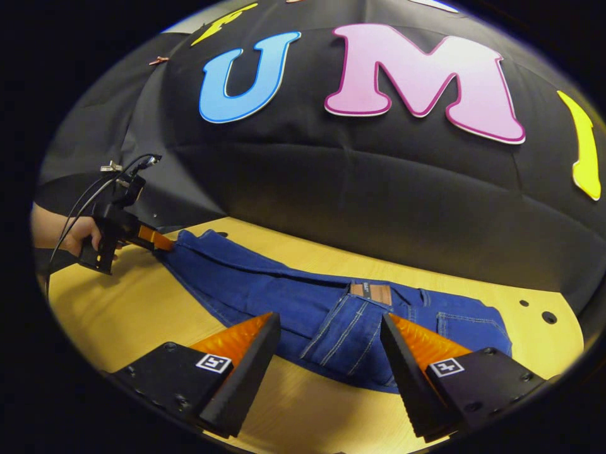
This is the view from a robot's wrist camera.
From where the camera sits, does the spot at (472,288) lie nearer than the spot at (199,147)? -> Yes.
Find the depth of the spot at (292,336). Roughly is fine. Reply in plain English. -> Close to 9in.
Camera distance of the spot at (472,287)? Roughly is fine. Reply in plain English. -> Its depth is about 12in.
How far is the spot at (360,106) from the spot at (345,176)? Roughly is fine. Reply in plain English. -> Roughly 6in in a straight line.
Tell me if the spot at (372,142) is beyond 20in from the camera. -> No.
which is deeper the spot at (345,176) or the spot at (360,106)
Reply in plain English. -> It's the spot at (345,176).
